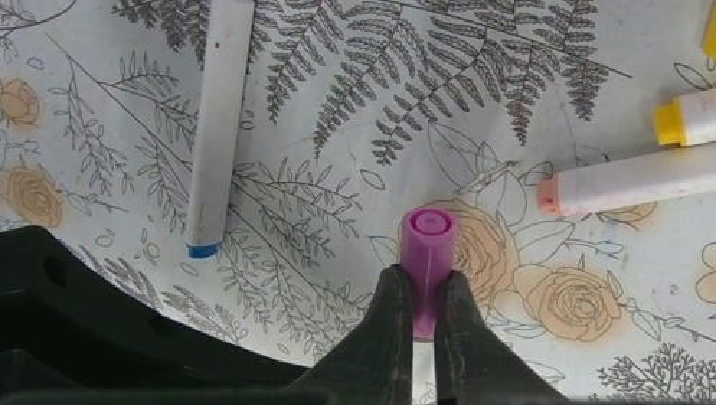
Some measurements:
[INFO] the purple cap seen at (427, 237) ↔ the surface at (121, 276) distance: 17 cm
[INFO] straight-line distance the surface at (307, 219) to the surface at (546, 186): 8 cm
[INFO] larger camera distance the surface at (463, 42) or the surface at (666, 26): the surface at (463, 42)
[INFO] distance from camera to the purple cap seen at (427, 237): 13 cm
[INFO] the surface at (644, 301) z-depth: 18 cm
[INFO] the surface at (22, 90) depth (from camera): 25 cm
